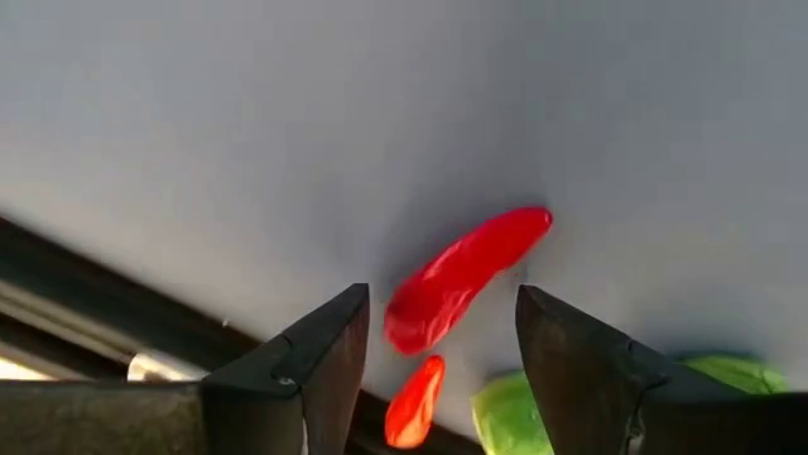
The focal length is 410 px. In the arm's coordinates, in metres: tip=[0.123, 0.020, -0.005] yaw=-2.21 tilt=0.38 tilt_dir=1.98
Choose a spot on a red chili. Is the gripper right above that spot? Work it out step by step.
Red chili: pixel (461, 277)
Going straight down, the gripper lands at: (445, 302)
Gap right in the image ~ 0.004 m
Gap up in the image ~ 0.007 m
Image right, in the arm's axes = (cos(yaw), sin(yaw)) = (cos(-2.21), sin(-2.21)) = (-0.597, -0.803)
Image up, in the arm's axes = (-sin(yaw), cos(yaw)) = (0.803, -0.597)
Move = gap right * image right + gap up * image up = 0.004 * (-0.597, -0.803) + 0.007 * (0.803, -0.597) = (0.003, -0.007) m
Target = tip + move = (0.123, 0.020) + (0.003, -0.007) = (0.126, 0.013) m
Distance to move = sqrt(0.003**2 + (-0.007)**2) = 0.008 m
Lined up (within 0.02 m)? 0.008 < 0.02, so yes
